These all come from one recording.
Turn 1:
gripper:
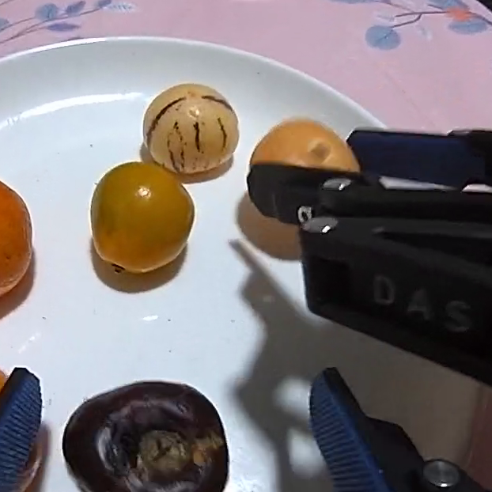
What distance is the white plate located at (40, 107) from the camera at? about 22.5 centimetres
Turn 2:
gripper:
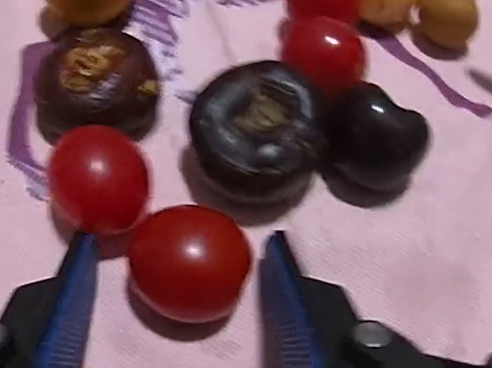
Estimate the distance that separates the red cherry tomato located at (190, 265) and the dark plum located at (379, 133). about 6.5 centimetres
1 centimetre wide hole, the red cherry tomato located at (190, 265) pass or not no
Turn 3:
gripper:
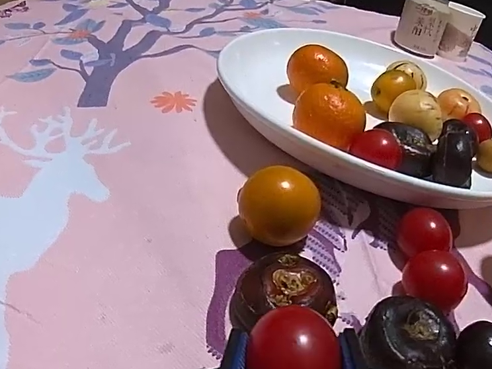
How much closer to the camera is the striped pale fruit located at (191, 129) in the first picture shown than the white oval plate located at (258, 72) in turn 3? 11.5 centimetres
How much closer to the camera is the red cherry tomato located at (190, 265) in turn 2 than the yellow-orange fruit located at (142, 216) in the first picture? 5.9 centimetres
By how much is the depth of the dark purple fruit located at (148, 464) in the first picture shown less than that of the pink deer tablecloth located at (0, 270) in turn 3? 2.3 centimetres
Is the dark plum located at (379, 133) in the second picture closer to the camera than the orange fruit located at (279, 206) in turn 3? yes
